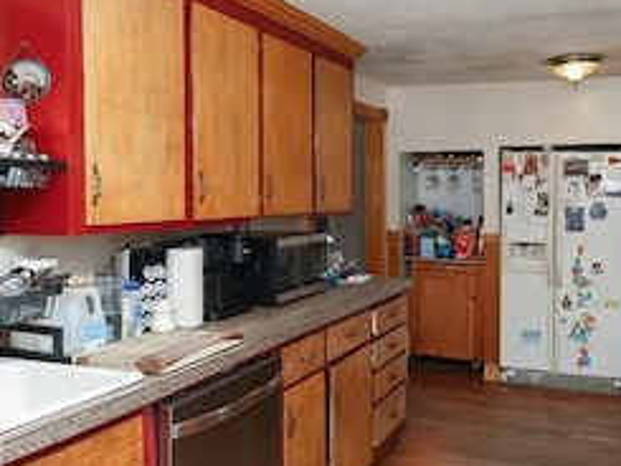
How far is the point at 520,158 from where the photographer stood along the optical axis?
16.0 ft

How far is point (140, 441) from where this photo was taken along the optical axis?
1833 mm

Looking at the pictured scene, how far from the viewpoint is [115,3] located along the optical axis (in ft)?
7.21

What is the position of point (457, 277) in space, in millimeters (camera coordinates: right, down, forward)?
(1176, 350, 5301)

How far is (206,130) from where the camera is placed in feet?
8.68

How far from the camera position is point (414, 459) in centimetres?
361

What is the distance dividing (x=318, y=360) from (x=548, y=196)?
2.75 meters

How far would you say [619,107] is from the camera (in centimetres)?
466

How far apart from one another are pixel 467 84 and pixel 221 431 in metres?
3.78

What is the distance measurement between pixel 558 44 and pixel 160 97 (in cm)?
239

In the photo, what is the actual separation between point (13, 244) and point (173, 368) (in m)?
0.73

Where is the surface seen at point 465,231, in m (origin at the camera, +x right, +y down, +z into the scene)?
(1.24, -0.01, 5.32)

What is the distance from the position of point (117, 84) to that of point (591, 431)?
3295 millimetres

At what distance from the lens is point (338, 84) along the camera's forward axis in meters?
3.74

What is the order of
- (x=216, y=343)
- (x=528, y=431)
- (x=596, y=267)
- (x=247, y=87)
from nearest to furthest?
(x=216, y=343) < (x=247, y=87) < (x=528, y=431) < (x=596, y=267)

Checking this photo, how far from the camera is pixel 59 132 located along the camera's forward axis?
208 cm

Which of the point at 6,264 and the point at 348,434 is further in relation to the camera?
the point at 348,434

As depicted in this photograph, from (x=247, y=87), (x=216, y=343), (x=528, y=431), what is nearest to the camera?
(x=216, y=343)

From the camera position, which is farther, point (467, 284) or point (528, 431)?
point (467, 284)

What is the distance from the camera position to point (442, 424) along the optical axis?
4.14 meters

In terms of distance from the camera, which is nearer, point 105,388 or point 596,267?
point 105,388

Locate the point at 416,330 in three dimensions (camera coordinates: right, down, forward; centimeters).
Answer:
(88, 79, 546)

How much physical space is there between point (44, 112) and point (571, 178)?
3742 mm
